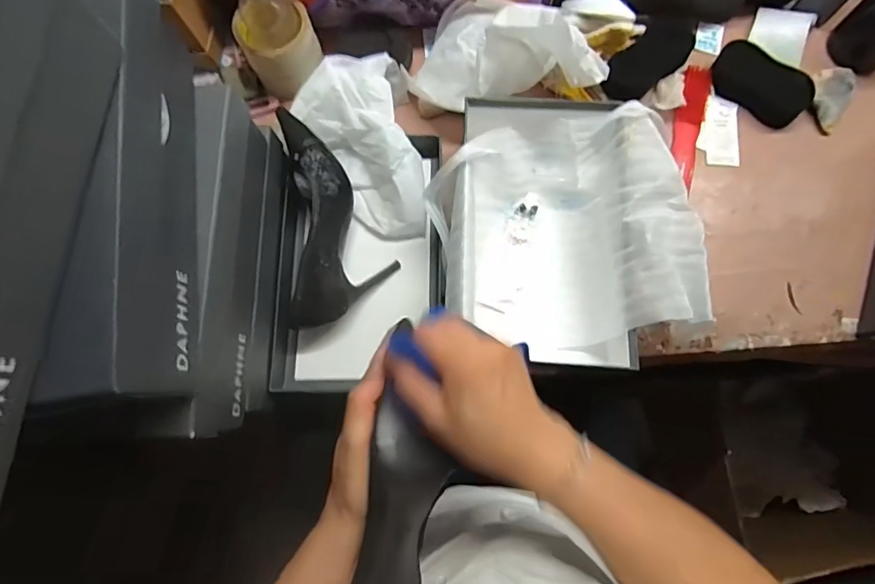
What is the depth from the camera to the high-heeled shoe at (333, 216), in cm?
54.3
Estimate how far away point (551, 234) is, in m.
0.482
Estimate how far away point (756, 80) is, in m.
0.602
